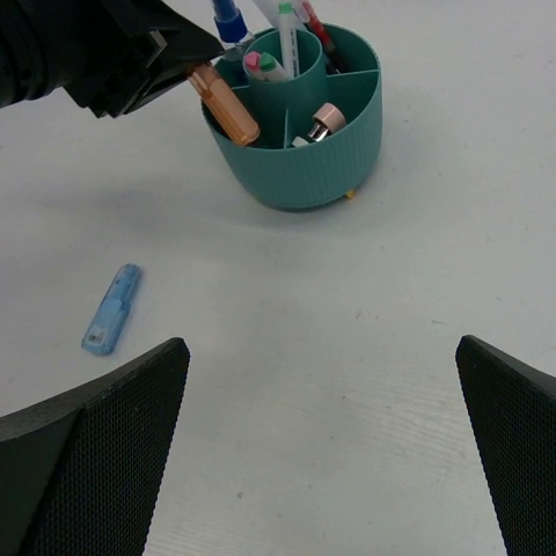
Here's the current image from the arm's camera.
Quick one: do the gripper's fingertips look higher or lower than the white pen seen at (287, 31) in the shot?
lower
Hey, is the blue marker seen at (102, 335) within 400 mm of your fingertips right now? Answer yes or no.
yes
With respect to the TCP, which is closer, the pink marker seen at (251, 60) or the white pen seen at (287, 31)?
pink marker
